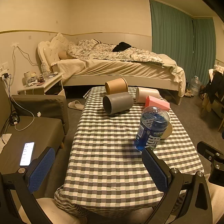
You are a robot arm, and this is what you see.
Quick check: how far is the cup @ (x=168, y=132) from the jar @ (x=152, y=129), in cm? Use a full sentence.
The real-world distance between the cup @ (x=168, y=132) and the jar @ (x=152, y=129) is approximately 11.0 cm.
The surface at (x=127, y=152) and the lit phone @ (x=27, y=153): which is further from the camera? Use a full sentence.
Out of the surface at (x=127, y=152) and the lit phone @ (x=27, y=153), the one further from the camera is the lit phone @ (x=27, y=153).
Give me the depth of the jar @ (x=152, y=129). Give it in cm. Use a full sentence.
The jar @ (x=152, y=129) sits 21.5 cm from the camera.
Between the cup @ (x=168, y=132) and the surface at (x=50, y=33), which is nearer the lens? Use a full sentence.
Weighing the surface at (x=50, y=33) against the cup @ (x=168, y=132) for camera distance, the nearer is the cup @ (x=168, y=132).
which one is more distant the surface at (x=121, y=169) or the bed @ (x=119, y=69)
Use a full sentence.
Of the surface at (x=121, y=169) and the bed @ (x=119, y=69), the one sitting further away is the bed @ (x=119, y=69).
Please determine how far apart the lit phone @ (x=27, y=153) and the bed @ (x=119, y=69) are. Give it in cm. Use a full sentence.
A string stretched from the lit phone @ (x=27, y=153) to the bed @ (x=119, y=69) would measure 129.3 cm.
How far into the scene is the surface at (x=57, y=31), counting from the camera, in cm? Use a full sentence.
In camera coordinates, the surface at (x=57, y=31) has a depth of 142.7 cm.
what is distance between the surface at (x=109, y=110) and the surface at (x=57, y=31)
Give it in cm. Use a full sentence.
The straight-line distance between the surface at (x=109, y=110) and the surface at (x=57, y=31) is 214.2 cm.
